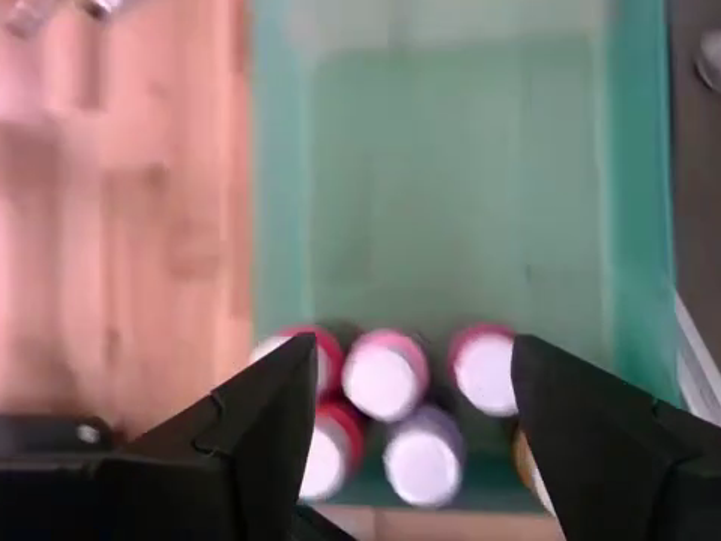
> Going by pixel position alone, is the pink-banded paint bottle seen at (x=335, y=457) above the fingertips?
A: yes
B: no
B
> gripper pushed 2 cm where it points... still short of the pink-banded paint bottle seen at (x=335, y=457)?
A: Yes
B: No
A
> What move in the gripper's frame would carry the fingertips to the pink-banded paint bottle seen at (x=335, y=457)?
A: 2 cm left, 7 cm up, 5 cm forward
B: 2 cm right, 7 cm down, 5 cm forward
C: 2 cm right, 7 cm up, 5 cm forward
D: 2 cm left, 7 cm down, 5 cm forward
D
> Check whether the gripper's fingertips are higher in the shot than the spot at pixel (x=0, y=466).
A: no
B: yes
B
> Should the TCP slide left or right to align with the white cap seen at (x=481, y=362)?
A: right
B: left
A
